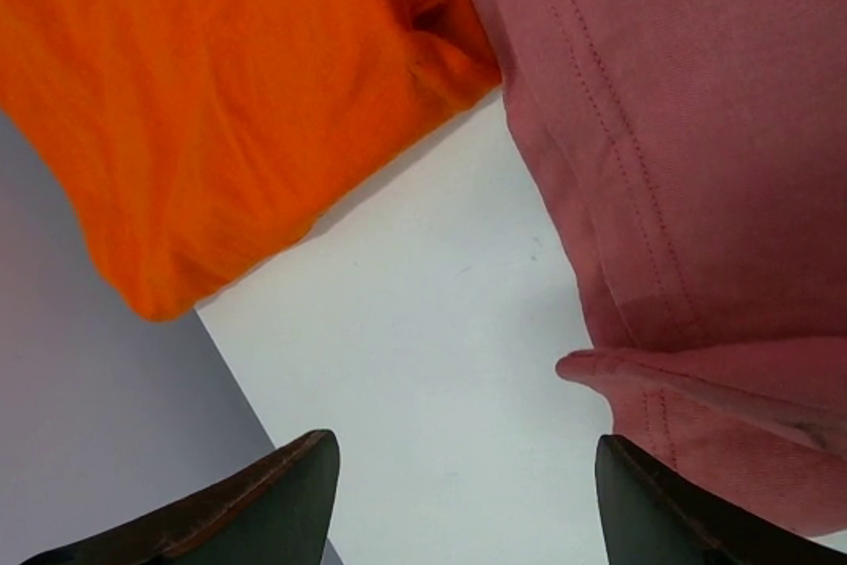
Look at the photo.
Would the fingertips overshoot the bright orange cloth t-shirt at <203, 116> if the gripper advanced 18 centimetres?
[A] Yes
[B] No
A
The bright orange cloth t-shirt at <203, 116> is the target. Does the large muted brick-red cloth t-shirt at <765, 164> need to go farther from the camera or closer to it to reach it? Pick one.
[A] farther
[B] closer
A
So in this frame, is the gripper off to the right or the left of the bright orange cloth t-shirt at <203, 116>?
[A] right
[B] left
A
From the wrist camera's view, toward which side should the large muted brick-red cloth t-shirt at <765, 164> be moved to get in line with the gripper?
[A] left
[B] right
A
